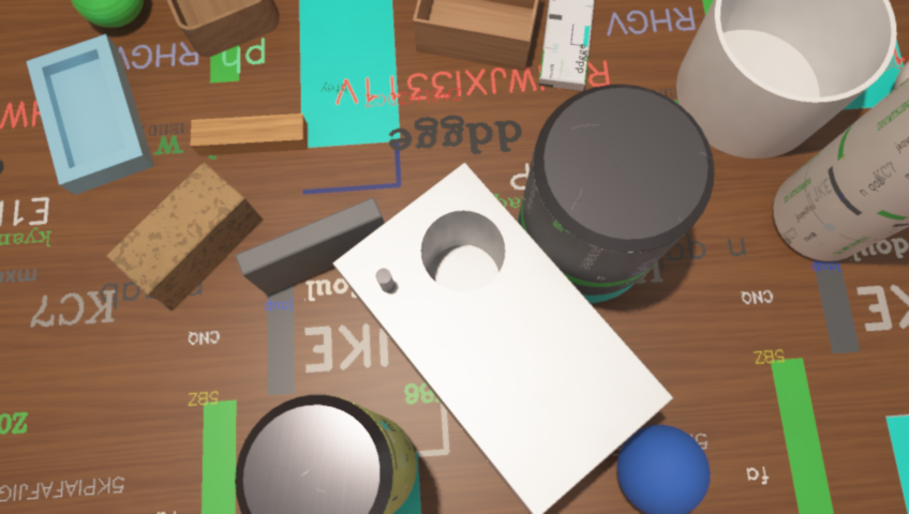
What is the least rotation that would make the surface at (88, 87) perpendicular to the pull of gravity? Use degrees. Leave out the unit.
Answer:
0
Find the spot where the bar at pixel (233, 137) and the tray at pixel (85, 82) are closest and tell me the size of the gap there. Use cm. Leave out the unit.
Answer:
2.6
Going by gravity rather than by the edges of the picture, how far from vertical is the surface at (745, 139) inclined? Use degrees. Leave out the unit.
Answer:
2
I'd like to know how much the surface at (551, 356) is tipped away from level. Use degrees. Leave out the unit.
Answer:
0
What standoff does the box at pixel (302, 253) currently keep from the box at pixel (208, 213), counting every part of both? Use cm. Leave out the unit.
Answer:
2.3
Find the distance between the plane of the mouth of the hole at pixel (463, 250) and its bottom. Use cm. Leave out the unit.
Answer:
5.9
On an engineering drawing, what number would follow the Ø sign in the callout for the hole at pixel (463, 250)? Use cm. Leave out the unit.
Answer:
3.9
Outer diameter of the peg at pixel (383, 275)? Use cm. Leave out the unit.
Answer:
0.7
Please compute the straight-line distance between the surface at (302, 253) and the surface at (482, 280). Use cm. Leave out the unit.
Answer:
9.8
